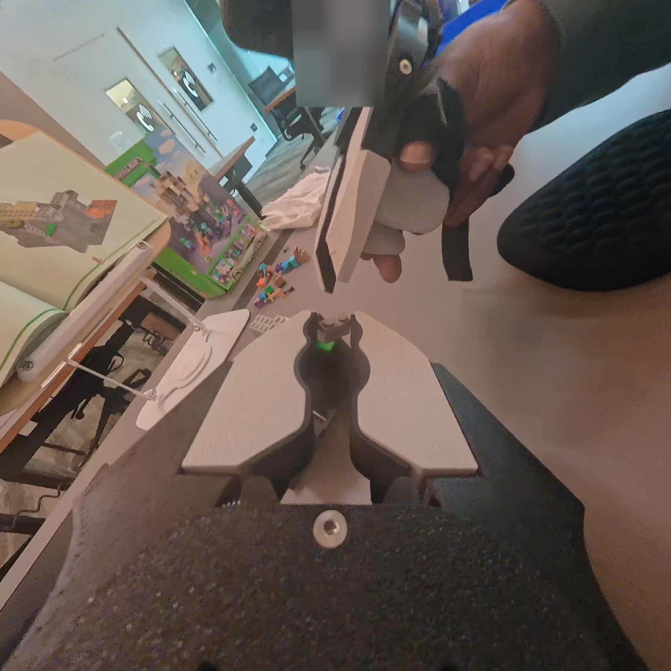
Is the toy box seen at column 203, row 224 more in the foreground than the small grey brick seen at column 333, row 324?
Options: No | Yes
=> No
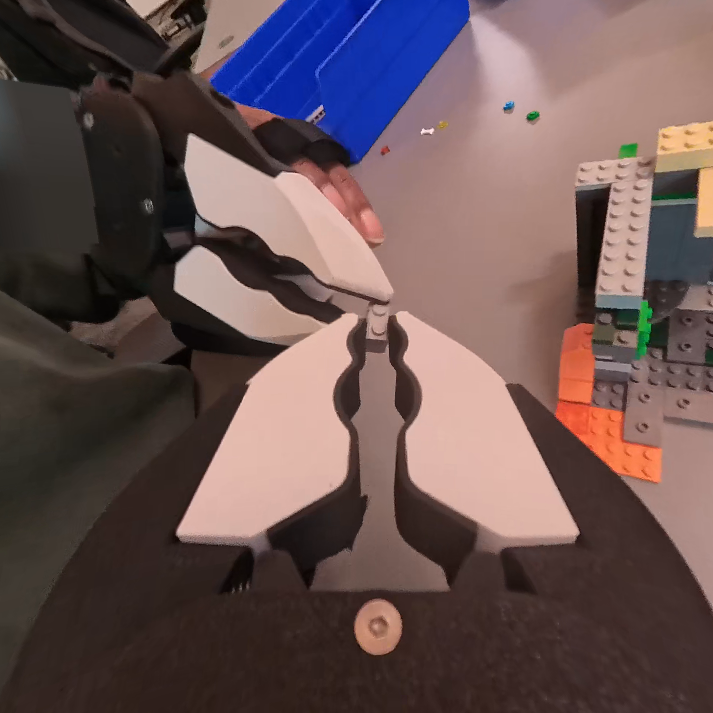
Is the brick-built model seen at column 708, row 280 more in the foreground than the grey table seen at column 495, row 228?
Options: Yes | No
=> Yes
